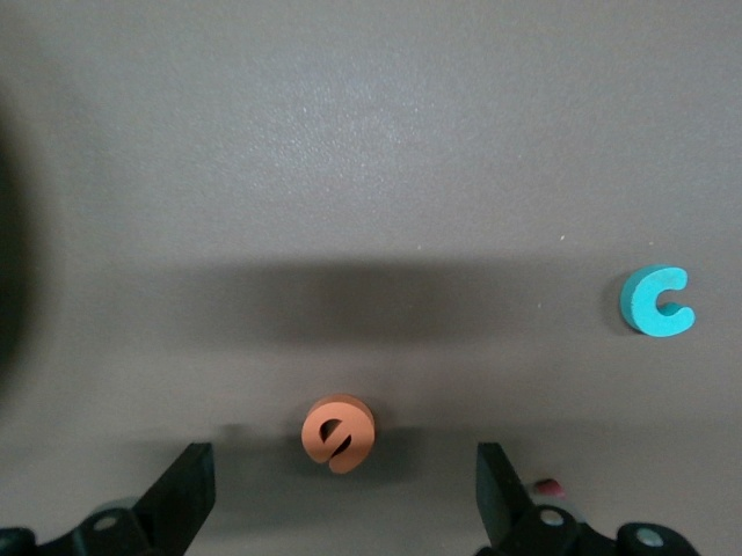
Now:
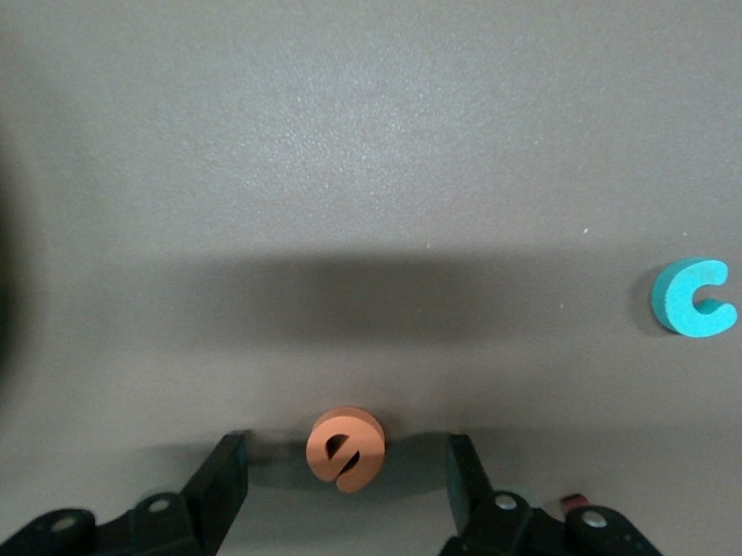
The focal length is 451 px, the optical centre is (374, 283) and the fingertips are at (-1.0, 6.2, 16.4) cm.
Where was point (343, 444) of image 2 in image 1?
[336, 428]
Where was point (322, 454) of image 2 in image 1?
[317, 436]
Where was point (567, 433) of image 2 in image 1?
[542, 423]
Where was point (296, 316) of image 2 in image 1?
[295, 310]
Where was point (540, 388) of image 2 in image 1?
[519, 381]
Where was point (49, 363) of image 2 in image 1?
[59, 350]
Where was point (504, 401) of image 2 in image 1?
[486, 392]
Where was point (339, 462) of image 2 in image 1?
[332, 445]
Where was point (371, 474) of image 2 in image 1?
[362, 457]
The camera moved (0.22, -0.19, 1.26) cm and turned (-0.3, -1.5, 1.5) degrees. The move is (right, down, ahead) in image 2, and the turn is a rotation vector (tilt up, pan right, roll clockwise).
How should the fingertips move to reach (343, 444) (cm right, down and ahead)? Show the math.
Match in image 1: (336, 428)
Lens distortion: small
Corrected for the turn = (336, 428) rotated by (0.3, 1.5, -1.5) degrees = (352, 426)
Shift in y = 426 - 444 = -18 px
Pixels from centre = 426 - 283 = 143 px
Depth = (focal length × move down - pixels from centre × move ahead) / shift = (451 × (-0.19) - 143 × 1.26) / (-18) = (-85.69 - 180.18) / (-18) = -265.87 / (-18) = 14.8 cm
Right of the camera = (x - centre x) × depth / focal length = (343 - 374) × 14.8 / 451 = -1.0 cm
Down from the camera = (y - centre y) × depth / focal length = (444 - 283) × 14.8 / 451 = 5.3 cm
From the fingertips = (right, down, depth) - fingertips = (-1.0, 5.3, 14.8) - (-1.0, 6.2, 16.4) = (0.0, -0.9, -1.6) cm
Between the fingers? maybe
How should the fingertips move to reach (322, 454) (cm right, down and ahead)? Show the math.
Match in image 1: (317, 436)
Lens distortion: small
Corrected for the turn = (317, 436) rotated by (0.3, 1.5, -1.5) degrees = (333, 434)
Shift in y = 434 - 454 = -20 px
Pixels from centre = 434 - 283 = 151 px
Depth = (focal length × move down - pixels from centre × move ahead) / shift = (451 × (-0.19) - 151 × 1.26) / (-20) = (-85.69 - 190.26) / (-20) = -275.95 / (-20) = 13.8 cm
Right of the camera = (x - centre x) × depth / focal length = (322 - 374) × 13.8 / 451 = -1.6 cm
Down from the camera = (y - centre y) × depth / focal length = (454 - 283) × 13.8 / 451 = 5.2 cm
From the fingertips = (right, down, depth) - fingertips = (-1.6, 5.2, 13.8) - (-1.0, 6.2, 16.4) = (-0.6, -1.0, -2.6) cm
Between the fingers? maybe
